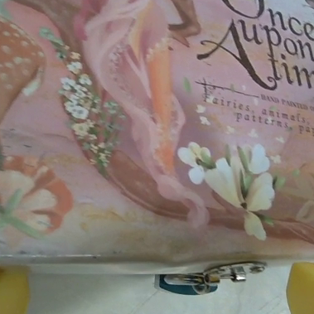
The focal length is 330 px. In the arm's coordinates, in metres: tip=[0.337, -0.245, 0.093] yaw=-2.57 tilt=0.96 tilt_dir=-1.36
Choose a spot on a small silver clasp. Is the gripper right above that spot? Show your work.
Small silver clasp: at (228, 271)
Going straight down, the gripper lands at: (157, 280)
Offset right in the image ≈ 0.025 m
Offset up in the image ≈ 0.003 m
Image right, in the arm's axes = (cos(yaw), sin(yaw)) = (cos(-2.57), sin(-2.57)) = (-0.841, -0.541)
Image up, in the arm's axes = (-sin(yaw), cos(yaw)) = (0.541, -0.841)
Move = offset right × image right + offset up × image up = 0.025 × (-0.841, -0.541) + 0.003 × (0.541, -0.841) = (-0.019, -0.016) m
Target = tip + move = (0.337, -0.245) + (-0.019, -0.016) = (0.318, -0.261) m
Length of the move = √((-0.019)² + (-0.016)²) = 0.025 m
Lined up (within 0.02 m)? 0.025 ≥ 0.02, so no
